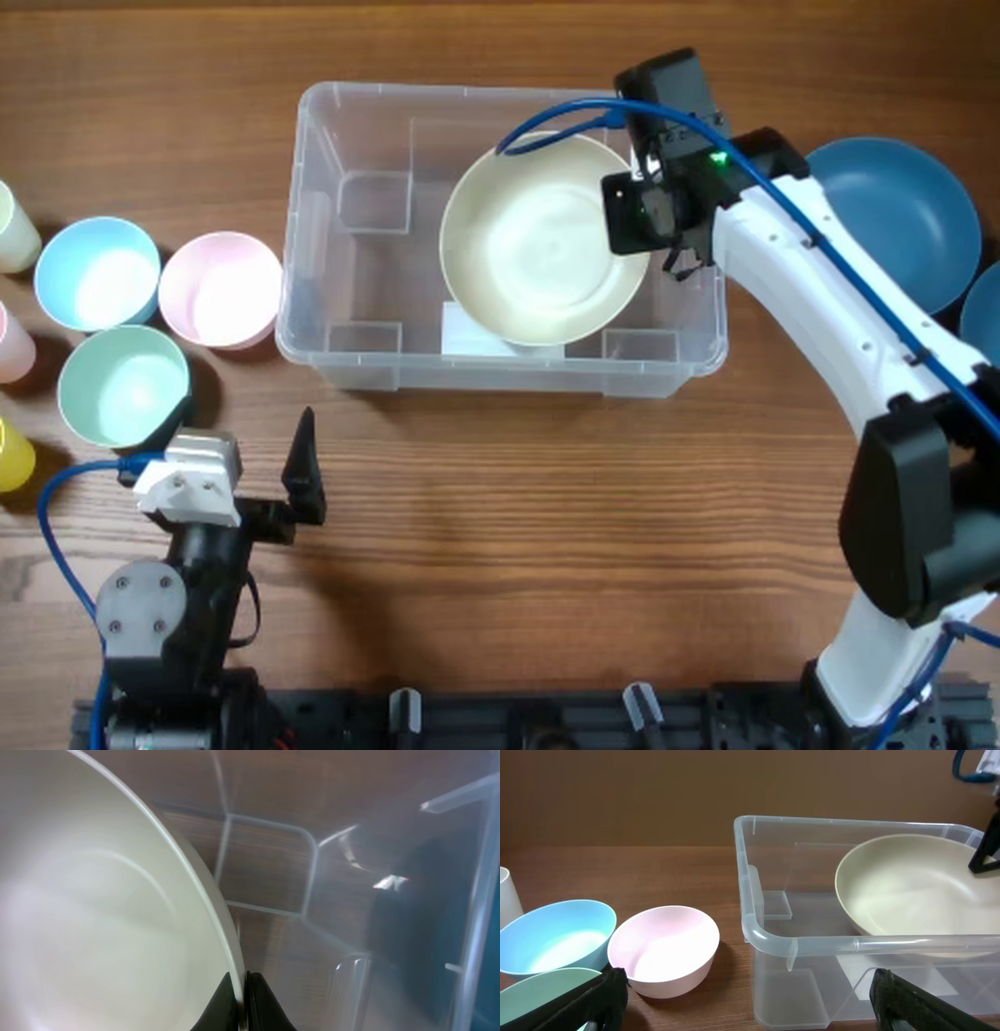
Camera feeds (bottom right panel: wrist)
Operator: Lateral offset direction of the cream bowl at (906, 883) relative to the TCP: left or right?
a. left
b. right
Robot: b
Operator: How far must you still advance to be level with the cream bowl at (906, 883)?
a. 9.5 cm
b. 16.2 cm
c. 47.2 cm
d. 27.7 cm
Robot: d
Operator: After a 15 cm push forward along its pointing axis, is the end effector still shy of the container at (758, 925)?
a. Yes
b. No
Robot: b
